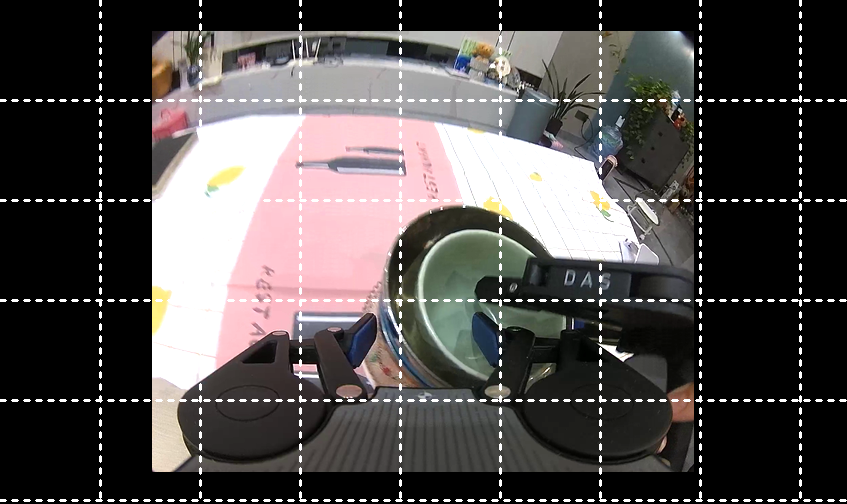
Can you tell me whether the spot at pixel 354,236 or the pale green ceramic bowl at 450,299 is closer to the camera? the pale green ceramic bowl at 450,299
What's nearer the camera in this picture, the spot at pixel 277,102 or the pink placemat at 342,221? the pink placemat at 342,221
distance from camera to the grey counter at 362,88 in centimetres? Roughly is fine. 126 centimetres
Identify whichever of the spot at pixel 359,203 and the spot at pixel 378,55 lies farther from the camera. the spot at pixel 378,55
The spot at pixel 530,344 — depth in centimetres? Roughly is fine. 9 centimetres
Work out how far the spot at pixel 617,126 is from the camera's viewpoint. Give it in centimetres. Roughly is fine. 163 centimetres
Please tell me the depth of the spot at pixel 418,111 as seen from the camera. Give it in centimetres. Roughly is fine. 145 centimetres
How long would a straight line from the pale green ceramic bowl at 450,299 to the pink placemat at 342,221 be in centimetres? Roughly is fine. 19 centimetres
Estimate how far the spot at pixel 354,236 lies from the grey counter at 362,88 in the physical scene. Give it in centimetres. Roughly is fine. 143 centimetres
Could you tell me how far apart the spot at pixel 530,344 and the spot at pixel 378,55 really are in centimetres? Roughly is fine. 188 centimetres
